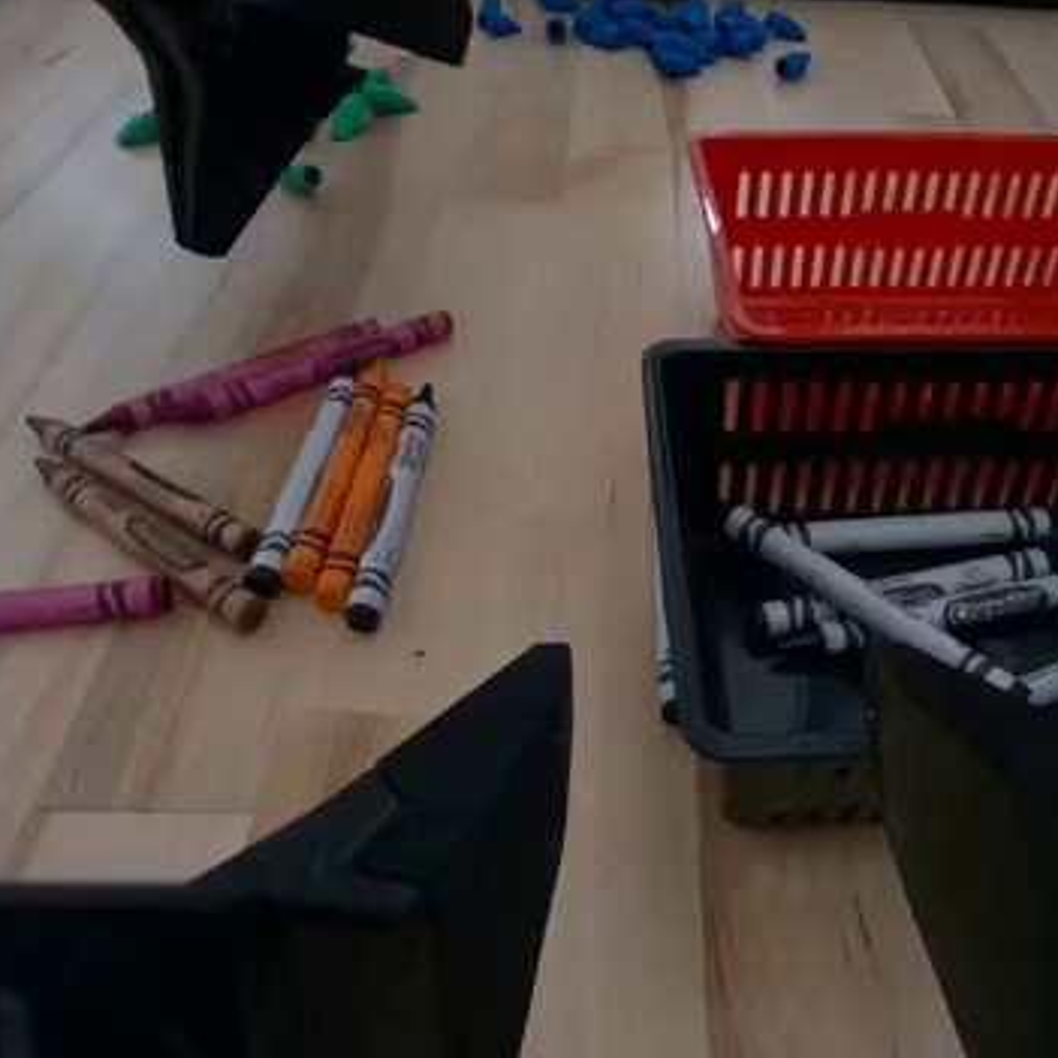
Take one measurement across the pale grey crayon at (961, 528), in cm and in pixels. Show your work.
Physical size ≈ 6.9 cm
Edge pixels: (801, 540), (1050, 522)
Size in the image = √((1050 - 801)² + (540 - 522)²) = 250 px
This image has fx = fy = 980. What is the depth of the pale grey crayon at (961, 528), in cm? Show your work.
Depth = focal length · physical size / size in the image = 980 · 6.9 / 250 = 27.0 cm
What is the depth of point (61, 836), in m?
0.197
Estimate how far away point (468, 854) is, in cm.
6.2
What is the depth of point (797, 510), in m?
0.261
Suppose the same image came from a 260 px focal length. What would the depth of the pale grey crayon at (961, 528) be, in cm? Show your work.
Depth = focal length · physical size / size in the image = 260 · 6.9 / 250 = 7.2 cm
